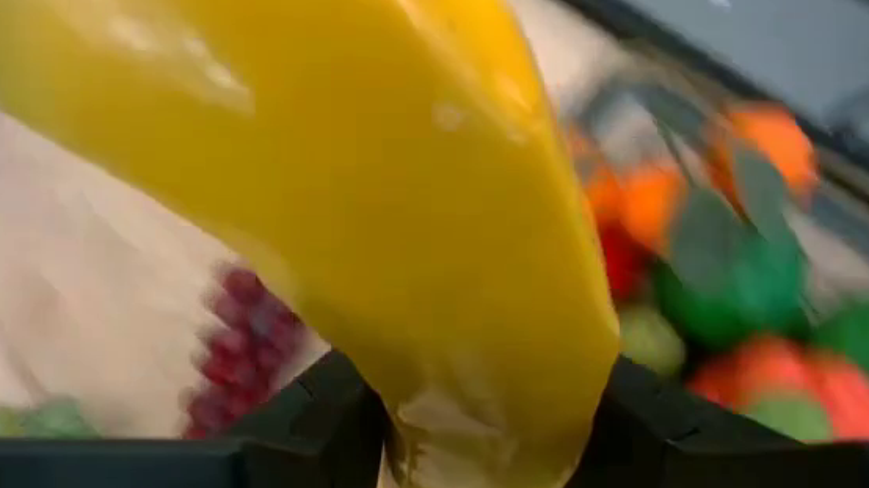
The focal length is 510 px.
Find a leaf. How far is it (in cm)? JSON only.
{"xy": [711, 231], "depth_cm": 20.5}
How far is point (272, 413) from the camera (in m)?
0.06
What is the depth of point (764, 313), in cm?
21.7
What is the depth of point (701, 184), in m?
0.20
